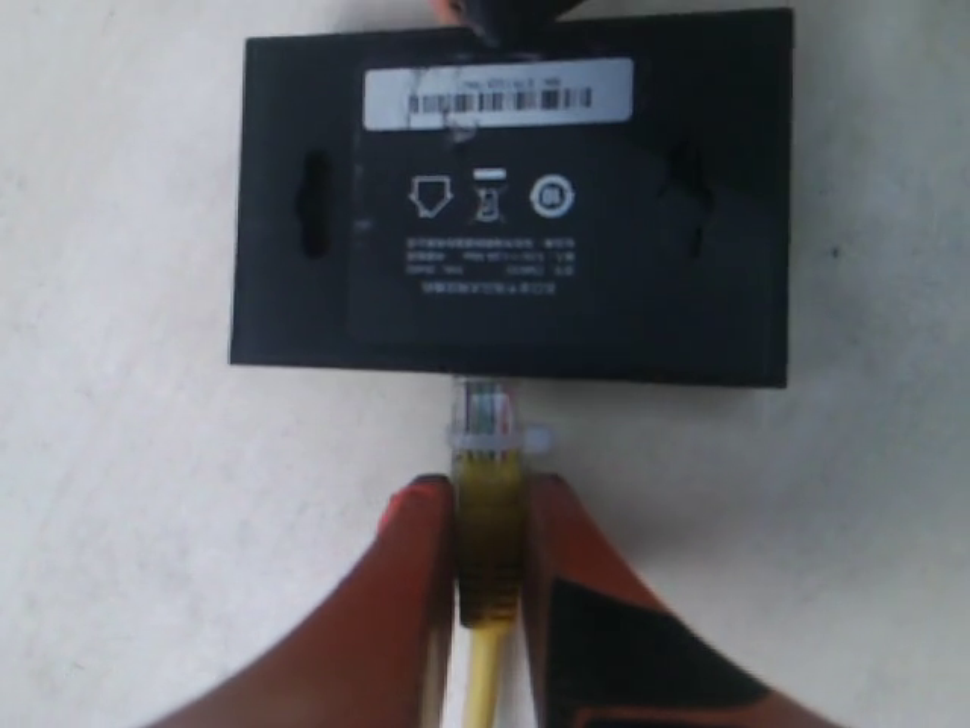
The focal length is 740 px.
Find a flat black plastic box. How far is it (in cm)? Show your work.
Position in the image: (516, 228)
Edges: (240, 189), (788, 199)
Size in the image = √((788 − 240)² + (199 − 189)²) = 548 px
Physical size ≈ 8.0 cm
Distance = focal length × physical size / size in the image = 740 × 8.0 / 548 = 10.8 cm
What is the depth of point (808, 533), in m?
0.12
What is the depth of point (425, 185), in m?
0.11
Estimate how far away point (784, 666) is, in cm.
12.0
